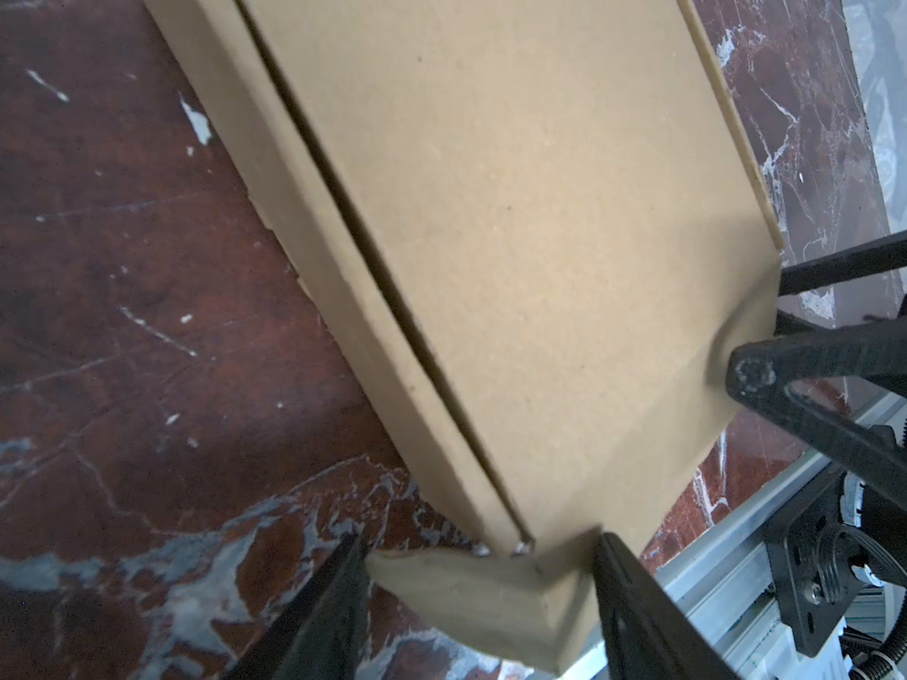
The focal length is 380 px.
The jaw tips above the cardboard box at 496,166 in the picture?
Nope

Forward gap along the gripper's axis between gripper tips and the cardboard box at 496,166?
32 mm

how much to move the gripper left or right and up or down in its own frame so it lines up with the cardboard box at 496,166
3 mm right / 81 mm up

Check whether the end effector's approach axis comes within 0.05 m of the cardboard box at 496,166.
Nope

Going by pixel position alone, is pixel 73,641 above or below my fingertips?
Below

